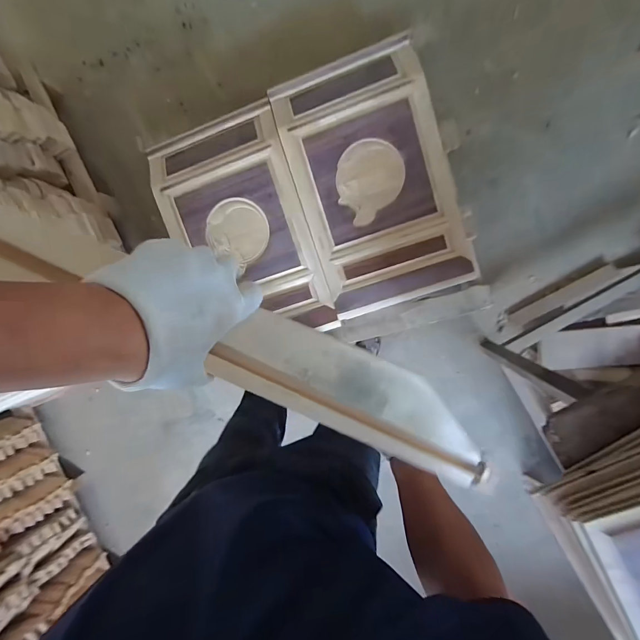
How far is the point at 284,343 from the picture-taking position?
1.014 ft

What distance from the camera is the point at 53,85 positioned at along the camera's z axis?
1.29 metres

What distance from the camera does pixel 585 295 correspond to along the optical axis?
1.15 m

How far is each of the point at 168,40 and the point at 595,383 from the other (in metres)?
1.96

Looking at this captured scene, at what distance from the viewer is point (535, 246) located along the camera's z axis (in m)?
1.30

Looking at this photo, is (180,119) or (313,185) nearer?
(313,185)

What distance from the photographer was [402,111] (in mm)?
941

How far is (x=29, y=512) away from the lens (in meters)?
1.25

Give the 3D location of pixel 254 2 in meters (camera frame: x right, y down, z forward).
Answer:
(-0.236, -1.145, 1.237)

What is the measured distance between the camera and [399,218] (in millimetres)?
1003

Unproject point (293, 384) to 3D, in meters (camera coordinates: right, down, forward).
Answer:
(-0.024, 0.057, 0.306)

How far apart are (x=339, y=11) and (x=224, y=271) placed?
145.3 centimetres

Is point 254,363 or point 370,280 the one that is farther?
point 370,280

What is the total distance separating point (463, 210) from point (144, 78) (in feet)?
4.25

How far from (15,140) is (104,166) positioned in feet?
1.15

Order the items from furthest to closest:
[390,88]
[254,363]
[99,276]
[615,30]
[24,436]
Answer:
[24,436] > [615,30] > [390,88] > [254,363] > [99,276]

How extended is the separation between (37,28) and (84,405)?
143.1 cm

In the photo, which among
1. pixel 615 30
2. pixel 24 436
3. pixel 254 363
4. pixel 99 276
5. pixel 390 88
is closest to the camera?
pixel 99 276

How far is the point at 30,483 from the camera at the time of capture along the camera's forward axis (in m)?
1.31

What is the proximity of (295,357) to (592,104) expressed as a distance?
1.58 meters

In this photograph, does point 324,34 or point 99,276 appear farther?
point 324,34

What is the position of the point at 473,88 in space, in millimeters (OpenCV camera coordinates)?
(537, -812, 1202)

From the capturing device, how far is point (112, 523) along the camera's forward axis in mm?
1502
